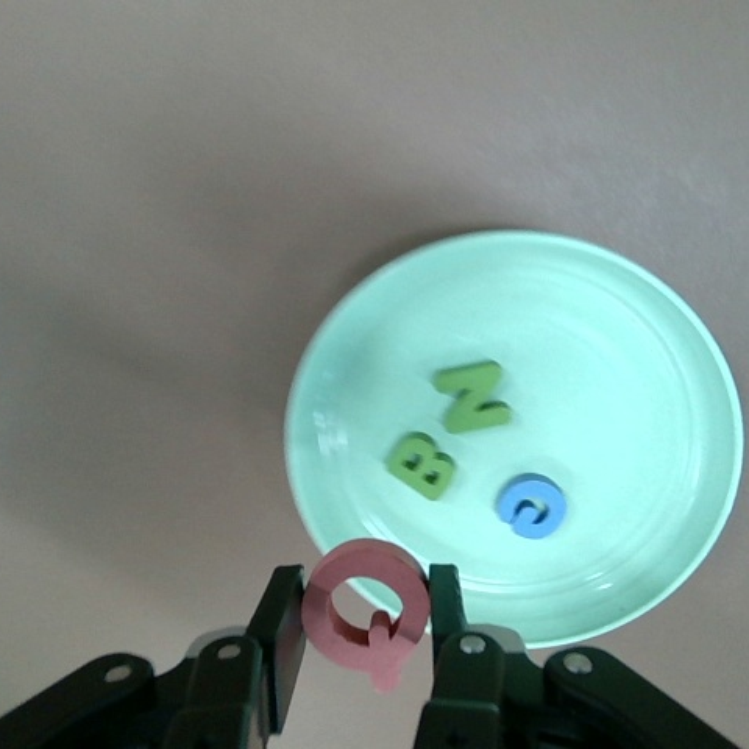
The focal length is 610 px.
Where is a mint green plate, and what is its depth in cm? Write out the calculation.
Pixel: (617, 390)
Opposite edges: (318, 332), (722, 522)
Span in pixels = √((722 - 318)² + (522 - 332)²) = 446 px
True span ≈ 19.3 cm
Distance = focal length × true span / span in pixels = 610 × 19.3 / 446 = 26.4 cm
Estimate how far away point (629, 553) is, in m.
0.287
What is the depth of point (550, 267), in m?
0.255
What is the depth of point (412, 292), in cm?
26.5
